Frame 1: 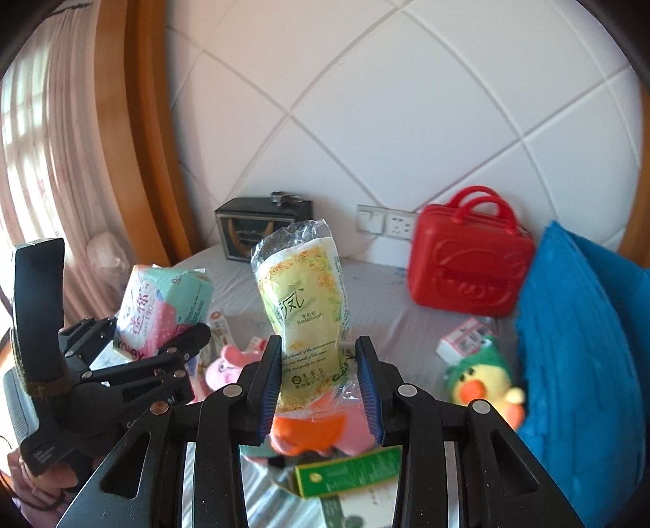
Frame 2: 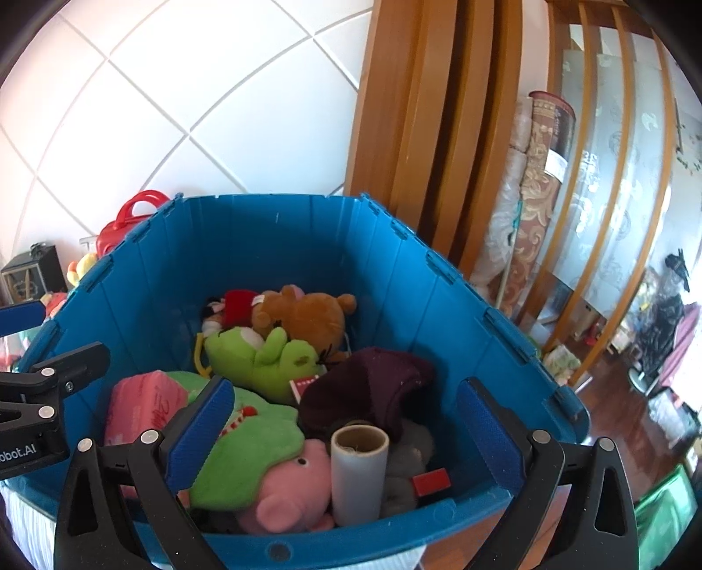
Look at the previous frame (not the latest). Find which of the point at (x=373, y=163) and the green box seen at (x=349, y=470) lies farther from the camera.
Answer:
The point at (x=373, y=163) is more distant.
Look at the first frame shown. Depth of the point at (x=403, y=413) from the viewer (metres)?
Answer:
Roughly 0.069 meters.
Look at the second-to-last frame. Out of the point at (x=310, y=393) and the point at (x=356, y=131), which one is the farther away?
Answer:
That's the point at (x=356, y=131).
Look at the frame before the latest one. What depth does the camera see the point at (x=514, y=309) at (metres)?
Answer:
Approximately 0.473 meters.
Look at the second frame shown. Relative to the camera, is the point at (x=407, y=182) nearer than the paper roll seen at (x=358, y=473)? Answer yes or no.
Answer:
no
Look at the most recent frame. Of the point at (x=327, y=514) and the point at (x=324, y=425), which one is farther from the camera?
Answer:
That would be the point at (x=324, y=425).
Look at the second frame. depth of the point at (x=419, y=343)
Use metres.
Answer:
The camera is 0.306 meters from the point at (x=419, y=343).
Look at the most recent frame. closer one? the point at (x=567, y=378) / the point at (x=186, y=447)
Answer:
It looks like the point at (x=186, y=447) is nearer.
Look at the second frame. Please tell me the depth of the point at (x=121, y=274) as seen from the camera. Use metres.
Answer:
Approximately 0.228 meters.
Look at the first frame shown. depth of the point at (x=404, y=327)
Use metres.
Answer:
That's 0.529 meters.
